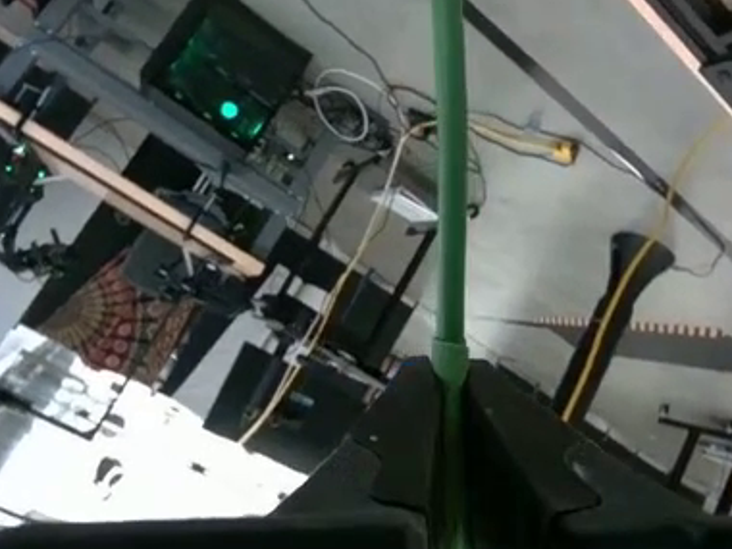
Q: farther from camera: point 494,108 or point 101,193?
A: point 101,193
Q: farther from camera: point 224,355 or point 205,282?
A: point 224,355
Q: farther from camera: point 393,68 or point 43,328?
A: point 43,328
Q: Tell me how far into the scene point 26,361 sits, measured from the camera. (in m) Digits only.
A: 4.73
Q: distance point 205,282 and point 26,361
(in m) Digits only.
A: 2.52
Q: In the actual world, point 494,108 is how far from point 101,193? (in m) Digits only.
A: 1.72
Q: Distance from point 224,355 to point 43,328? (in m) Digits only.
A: 1.36
